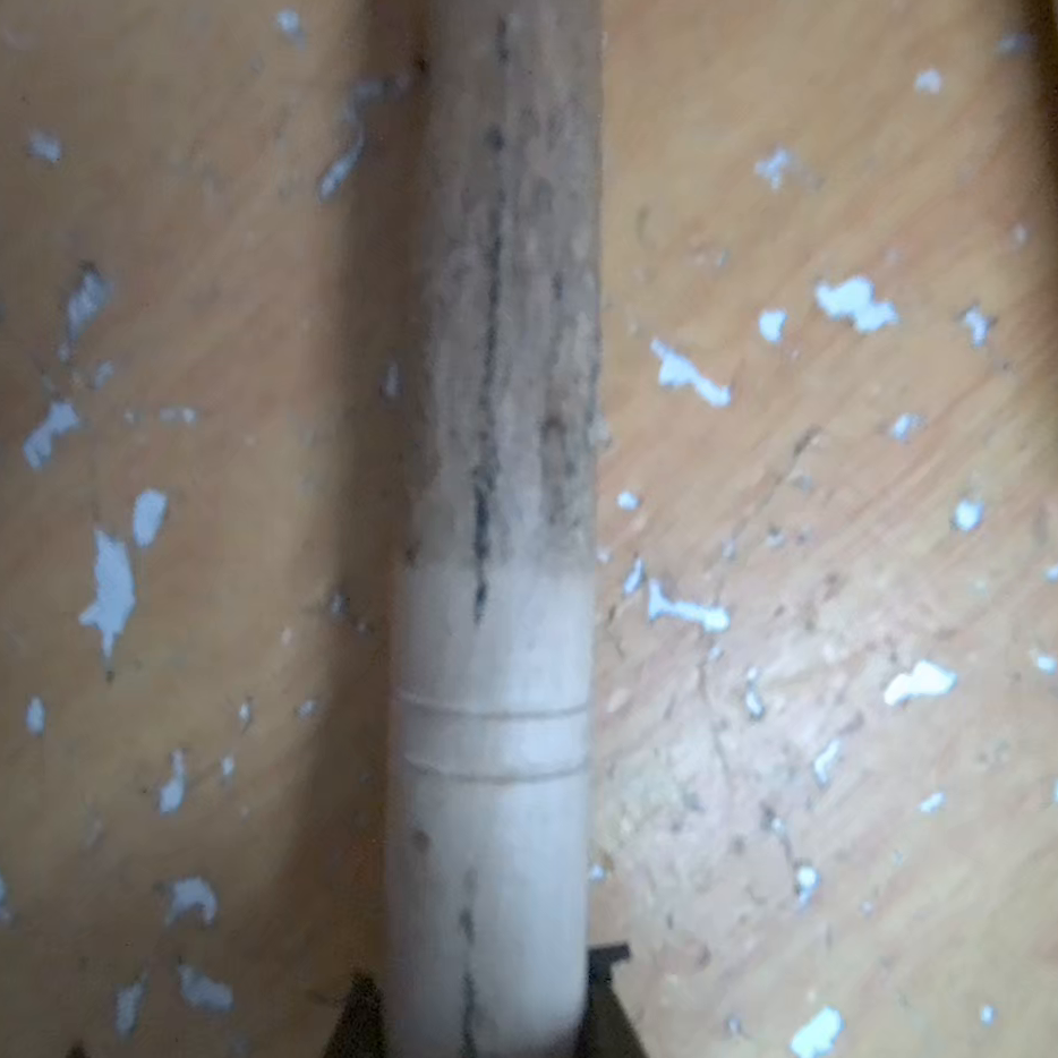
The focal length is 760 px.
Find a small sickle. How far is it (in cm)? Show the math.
Location: (500, 378)
Endpoints: (403, 551), (593, 556)
Span in the image = sqrt((593 - 403)^2 + (556 - 551)^2) = 190 px
True span ≈ 2.0 cm
Depth = focal length * true span / span in the image = 760 * 2.0 / 190 = 8.0 cm
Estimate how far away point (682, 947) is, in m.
0.11
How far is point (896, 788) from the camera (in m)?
0.11
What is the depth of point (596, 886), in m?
0.10
